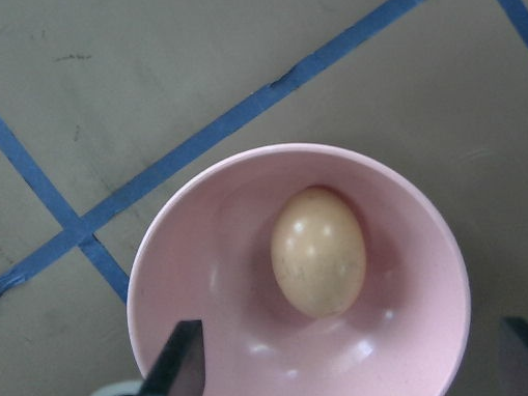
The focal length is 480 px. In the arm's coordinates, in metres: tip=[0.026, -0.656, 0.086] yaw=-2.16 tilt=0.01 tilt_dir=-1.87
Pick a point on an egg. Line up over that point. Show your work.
Egg: at (317, 245)
Where the gripper would land: (337, 279)
Error right in the picture ~ -0.009 m
Error up in the picture ~ 0.015 m
Picture right, in the arm's axes = (cos(yaw), sin(yaw)) = (cos(-2.16), sin(-2.16)) = (-0.556, -0.831)
Picture up, in the arm's axes = (-sin(yaw), cos(yaw)) = (0.831, -0.556)
Move = error right * picture right + error up * picture up = -0.009 * (-0.556, -0.831) + 0.015 * (0.831, -0.556) = (0.017, -0.001) m
New position = tip + move = (0.026, -0.656) + (0.017, -0.001) = (0.043, -0.657) m
Length of the move = sqrt(0.017**2 + (-0.001)**2) = 0.017 m
Lined up before the move (within 0.02 m)? 0.017 < 0.02, so yes
